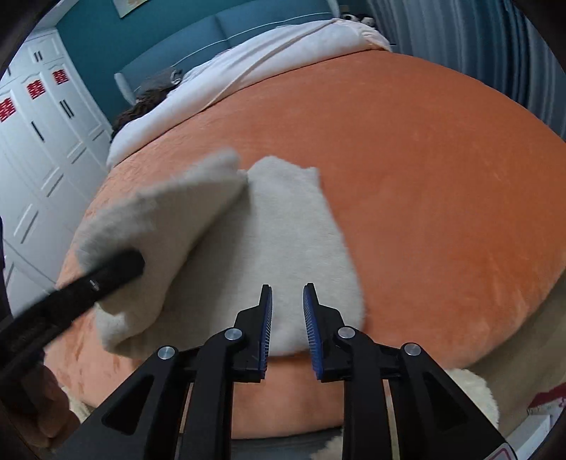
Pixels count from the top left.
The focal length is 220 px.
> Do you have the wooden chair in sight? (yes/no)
no
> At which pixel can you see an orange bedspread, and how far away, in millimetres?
<442, 177>, 230 millimetres
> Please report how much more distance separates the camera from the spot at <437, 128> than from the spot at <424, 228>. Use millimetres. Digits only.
90
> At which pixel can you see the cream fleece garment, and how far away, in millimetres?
<283, 241>, 223 millimetres
